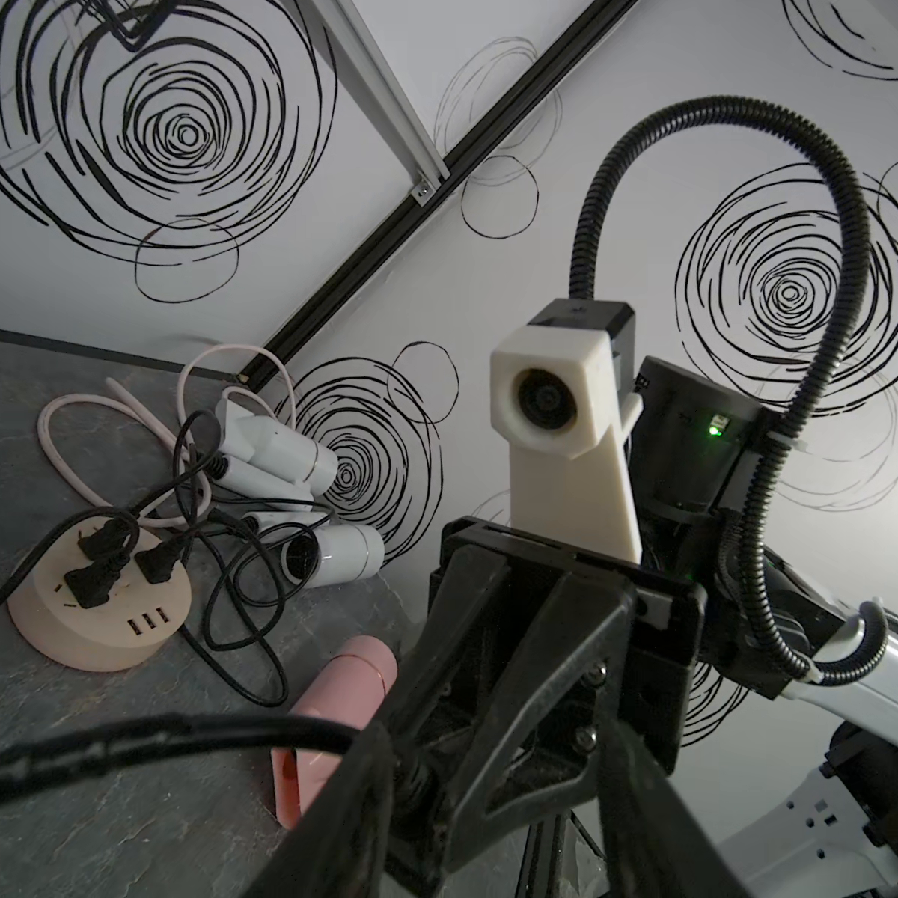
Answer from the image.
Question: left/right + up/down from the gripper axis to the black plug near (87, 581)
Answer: left: 0.281 m, then down: 0.140 m

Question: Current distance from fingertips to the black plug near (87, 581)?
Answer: around 0.376 m

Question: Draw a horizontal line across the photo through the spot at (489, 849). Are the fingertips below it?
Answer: no

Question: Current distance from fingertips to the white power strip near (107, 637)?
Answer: around 0.366 m

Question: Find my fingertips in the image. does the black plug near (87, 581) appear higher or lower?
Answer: higher

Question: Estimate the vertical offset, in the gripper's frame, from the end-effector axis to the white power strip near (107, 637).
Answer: down: 0.169 m

